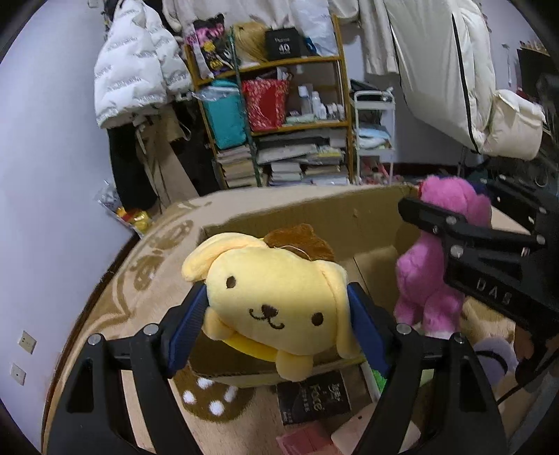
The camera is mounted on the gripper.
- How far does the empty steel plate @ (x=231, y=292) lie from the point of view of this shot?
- No empty steel plate in view, so I can't say.
- Which would the camera see as farther away: the point at (x=301, y=69) or the black packet @ (x=314, y=403)?
- In this photo, of the point at (x=301, y=69) and the black packet @ (x=314, y=403), the more distant one is the point at (x=301, y=69).
- Less than 10 cm between the lens and the point at (x=376, y=326)?
- yes
- Locate a cluttered wooden shelf and estimate the distance from the camera (cm).
- (x=280, y=122), 93 cm
- How much distance separates the camera from the point at (x=423, y=211)?
- The estimated depth of the point at (x=423, y=211) from the camera is 11 cm.
